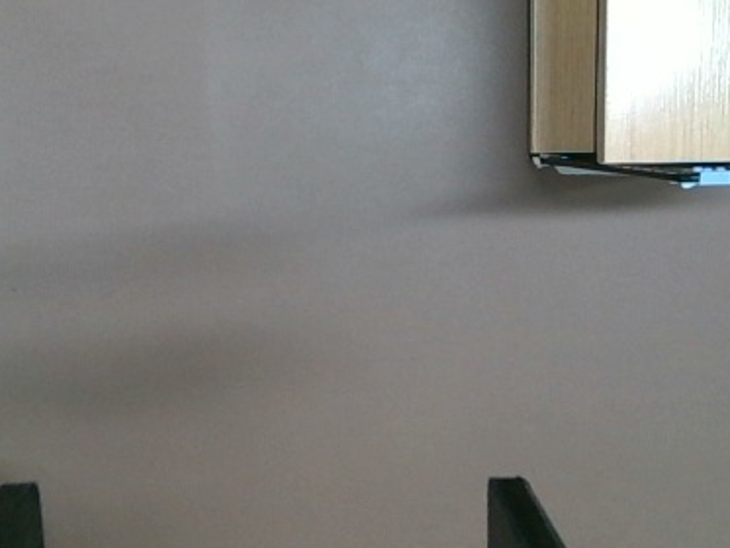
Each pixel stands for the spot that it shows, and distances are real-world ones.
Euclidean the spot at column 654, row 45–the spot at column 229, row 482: 46.0 centimetres
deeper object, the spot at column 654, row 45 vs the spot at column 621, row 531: the spot at column 621, row 531
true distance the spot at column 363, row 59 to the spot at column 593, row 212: 22.2 centimetres
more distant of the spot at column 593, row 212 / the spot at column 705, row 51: the spot at column 593, row 212
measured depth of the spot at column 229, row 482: 63.5 centimetres
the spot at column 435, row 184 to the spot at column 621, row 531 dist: 33.6 centimetres
